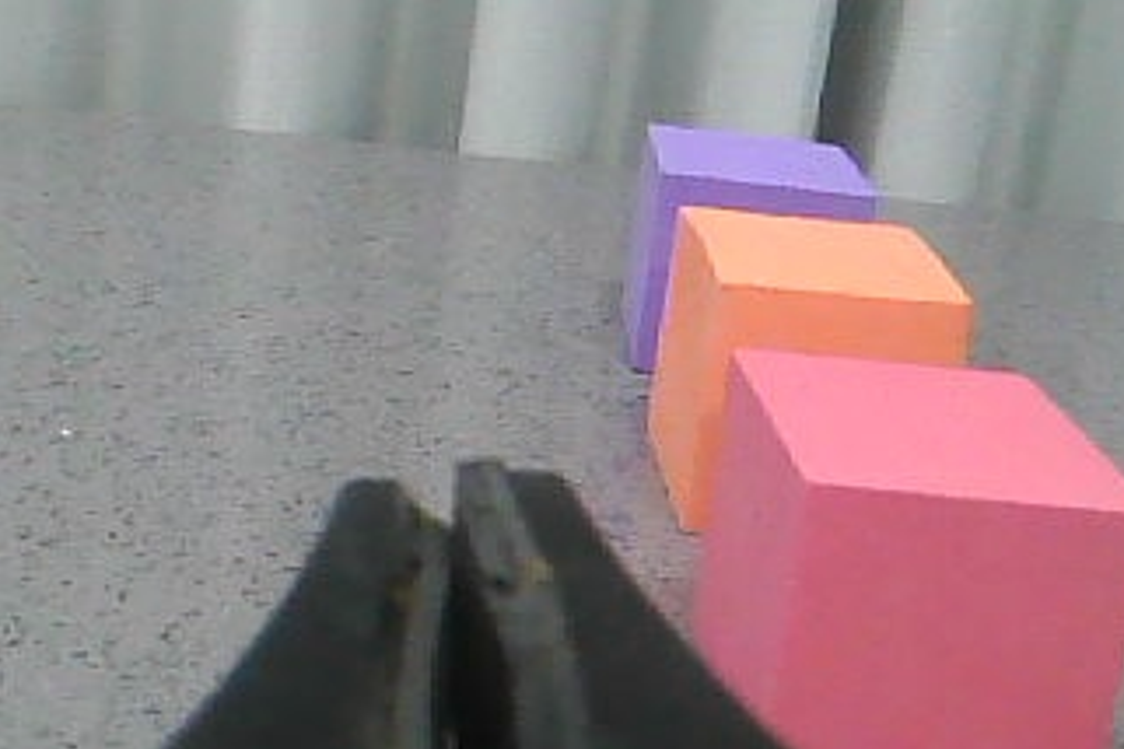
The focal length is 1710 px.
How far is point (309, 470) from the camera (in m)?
0.407
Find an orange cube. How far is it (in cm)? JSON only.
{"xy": [803, 285], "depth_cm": 38.5}
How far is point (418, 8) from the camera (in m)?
0.741
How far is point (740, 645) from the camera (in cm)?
31.7
